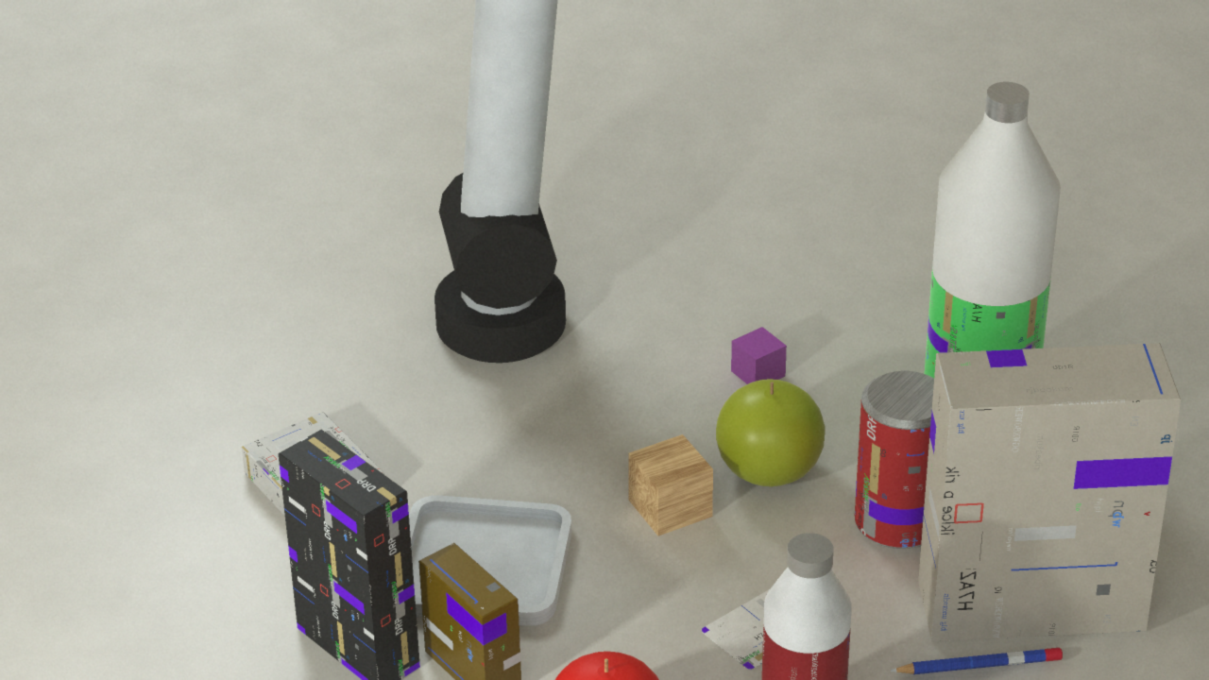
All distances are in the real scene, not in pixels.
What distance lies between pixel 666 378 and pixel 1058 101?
21.61 inches

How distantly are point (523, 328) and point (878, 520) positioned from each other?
1.156ft

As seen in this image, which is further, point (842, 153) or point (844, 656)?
point (842, 153)

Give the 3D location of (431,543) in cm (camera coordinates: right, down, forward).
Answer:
(-12.9, 15.1, 201.1)

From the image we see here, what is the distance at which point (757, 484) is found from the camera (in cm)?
204.3

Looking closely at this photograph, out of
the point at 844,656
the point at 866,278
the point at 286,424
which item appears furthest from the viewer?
the point at 866,278

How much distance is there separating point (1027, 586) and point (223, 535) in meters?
0.596

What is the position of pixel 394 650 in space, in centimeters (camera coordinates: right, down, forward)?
(-14.6, 21.6, 188.0)

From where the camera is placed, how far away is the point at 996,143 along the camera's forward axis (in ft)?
6.330

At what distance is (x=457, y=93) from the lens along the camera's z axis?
8.255 ft

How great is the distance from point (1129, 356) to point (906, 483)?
8.09 inches

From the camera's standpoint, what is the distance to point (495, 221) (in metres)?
2.120

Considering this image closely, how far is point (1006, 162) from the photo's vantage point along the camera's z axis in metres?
1.930

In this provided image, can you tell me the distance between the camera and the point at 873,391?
1.958 m

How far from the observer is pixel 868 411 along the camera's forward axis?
194.5 centimetres

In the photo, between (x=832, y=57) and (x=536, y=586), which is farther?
(x=832, y=57)

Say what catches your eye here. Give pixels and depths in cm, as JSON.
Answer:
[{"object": "bottle", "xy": [994, 236], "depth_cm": 194.7}]

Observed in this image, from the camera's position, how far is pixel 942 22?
8.554ft
